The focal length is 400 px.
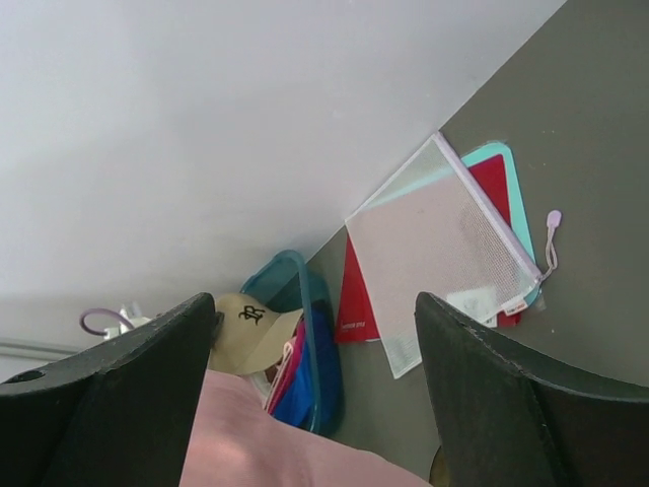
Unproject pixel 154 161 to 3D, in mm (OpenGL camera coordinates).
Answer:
(-258, 129, -602)

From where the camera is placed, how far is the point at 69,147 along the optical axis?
1.821ft

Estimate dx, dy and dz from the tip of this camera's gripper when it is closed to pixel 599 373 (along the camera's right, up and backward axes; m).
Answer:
(0.278, -0.106, -0.241)

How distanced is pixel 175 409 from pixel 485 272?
0.474 metres

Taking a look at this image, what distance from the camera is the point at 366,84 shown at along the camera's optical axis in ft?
1.925

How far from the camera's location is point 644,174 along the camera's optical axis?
41.5 cm

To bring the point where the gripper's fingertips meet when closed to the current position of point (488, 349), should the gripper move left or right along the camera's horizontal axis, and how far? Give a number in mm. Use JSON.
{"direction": "right", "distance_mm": 41}

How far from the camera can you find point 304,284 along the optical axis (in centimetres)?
68.6

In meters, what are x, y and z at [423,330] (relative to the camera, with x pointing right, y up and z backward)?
(0.035, -0.029, -0.139)

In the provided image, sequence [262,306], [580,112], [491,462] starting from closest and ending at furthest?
[491,462] < [580,112] < [262,306]

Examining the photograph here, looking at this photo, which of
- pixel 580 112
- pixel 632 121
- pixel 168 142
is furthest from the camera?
pixel 168 142

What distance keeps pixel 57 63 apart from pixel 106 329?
0.572 meters

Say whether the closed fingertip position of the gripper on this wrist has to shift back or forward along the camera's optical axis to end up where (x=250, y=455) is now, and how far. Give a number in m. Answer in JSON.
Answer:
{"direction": "forward", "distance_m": 0.035}

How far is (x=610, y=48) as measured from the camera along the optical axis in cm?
48.7

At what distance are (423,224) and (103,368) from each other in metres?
0.584

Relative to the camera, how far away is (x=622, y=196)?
0.424 m

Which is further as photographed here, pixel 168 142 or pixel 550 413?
pixel 168 142

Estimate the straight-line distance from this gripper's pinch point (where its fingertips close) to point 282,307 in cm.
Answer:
72.4

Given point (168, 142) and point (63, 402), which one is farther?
point (168, 142)

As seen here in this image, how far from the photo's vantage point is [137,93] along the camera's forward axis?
20.60 inches

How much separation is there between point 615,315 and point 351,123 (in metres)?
0.431

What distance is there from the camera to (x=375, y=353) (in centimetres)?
61.9

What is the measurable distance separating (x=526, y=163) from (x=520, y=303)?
191 mm

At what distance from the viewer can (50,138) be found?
0.539 meters

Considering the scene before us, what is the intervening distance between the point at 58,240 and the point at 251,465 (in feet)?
2.135

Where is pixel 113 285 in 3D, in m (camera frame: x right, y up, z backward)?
(-0.414, -0.076, -0.774)

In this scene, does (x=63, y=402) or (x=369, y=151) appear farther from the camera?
(x=369, y=151)
